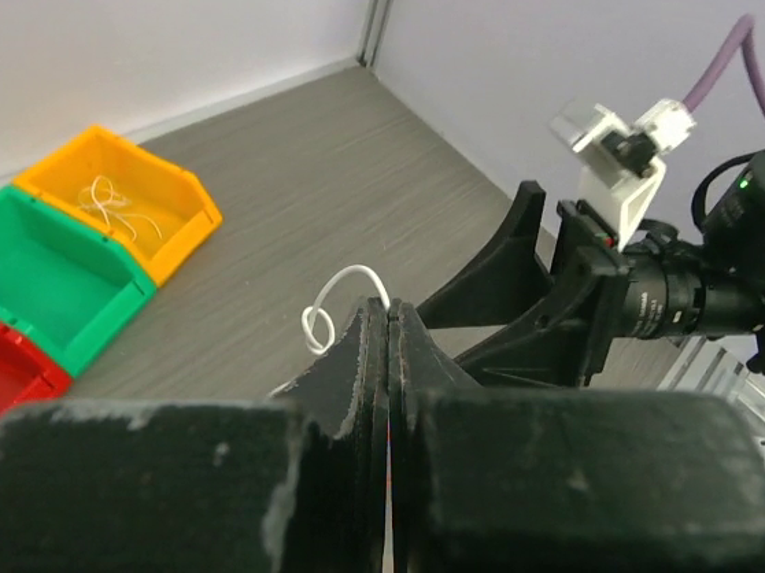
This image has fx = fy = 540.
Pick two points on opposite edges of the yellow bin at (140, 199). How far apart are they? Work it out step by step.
Real size: about 18.3 cm
Edges: (61, 149), (197, 245)
Apparent size = sqrt((197 - 61)^2 + (245 - 149)^2) = 166 px
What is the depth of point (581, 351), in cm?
27.3
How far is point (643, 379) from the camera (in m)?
0.72
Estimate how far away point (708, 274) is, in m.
0.30
